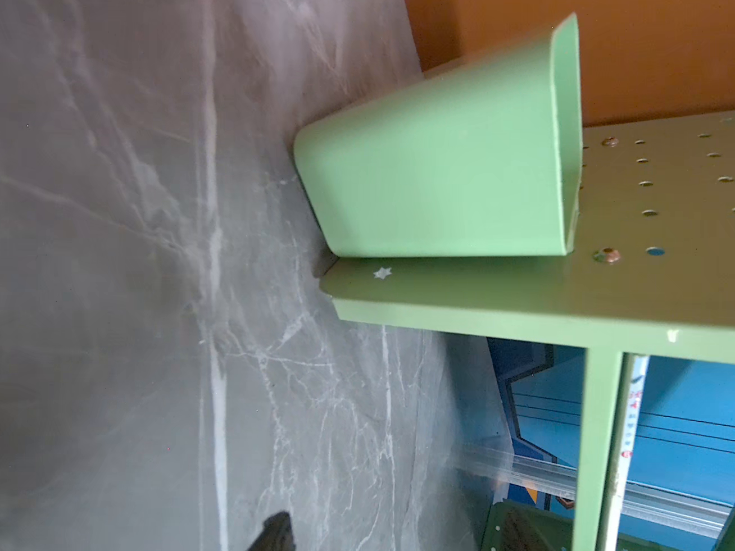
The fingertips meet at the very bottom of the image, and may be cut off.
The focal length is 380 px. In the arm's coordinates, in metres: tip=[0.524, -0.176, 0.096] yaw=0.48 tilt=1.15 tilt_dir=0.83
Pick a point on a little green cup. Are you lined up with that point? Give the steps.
Little green cup: at (434, 160)
Going straight down, the gripper lands at: (186, 466)
Error right in the image ≈ 0.044 m
Error up in the image ≈ 0.093 m
Image right, in the arm's axes = (cos(yaw), sin(yaw)) = (cos(0.48), sin(0.48)) = (0.887, 0.462)
Image up, in the arm's axes = (-sin(yaw), cos(yaw)) = (-0.462, 0.887)
Move = error right × image right + error up × image up = 0.044 × (0.887, 0.462) + 0.093 × (-0.462, 0.887) = (-0.004, 0.103) m
Goal = tip + move = (0.524, -0.176) + (-0.004, 0.103) = (0.520, -0.073) m
Length of the move = √((-0.004)² + 0.103²) = 0.103 m
Lined up (within 0.02 m)? 0.103 ≥ 0.02, so no
